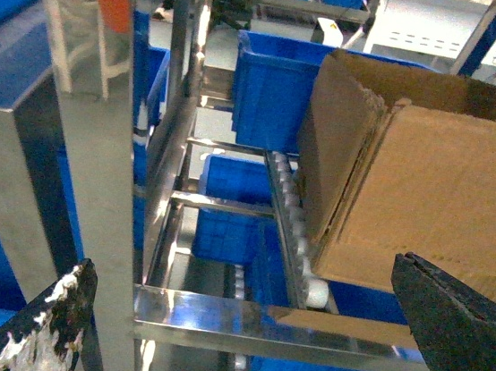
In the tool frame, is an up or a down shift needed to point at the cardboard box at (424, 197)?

down

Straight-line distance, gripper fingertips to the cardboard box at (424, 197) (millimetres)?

about 294 millimetres

